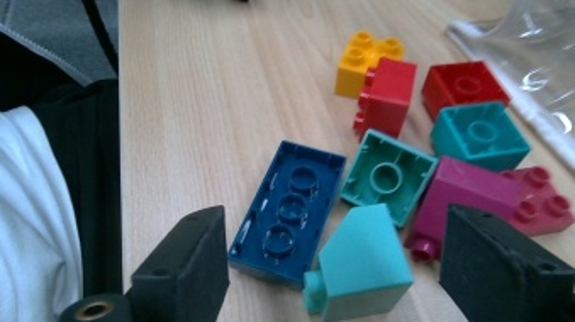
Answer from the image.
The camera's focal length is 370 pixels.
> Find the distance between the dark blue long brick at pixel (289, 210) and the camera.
~159 mm
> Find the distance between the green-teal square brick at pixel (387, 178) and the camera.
~167 mm
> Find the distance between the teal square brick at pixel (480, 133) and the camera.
~177 mm
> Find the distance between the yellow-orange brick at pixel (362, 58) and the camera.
~195 mm
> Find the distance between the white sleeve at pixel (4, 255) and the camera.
~172 mm
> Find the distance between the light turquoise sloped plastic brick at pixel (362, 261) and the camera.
~123 mm
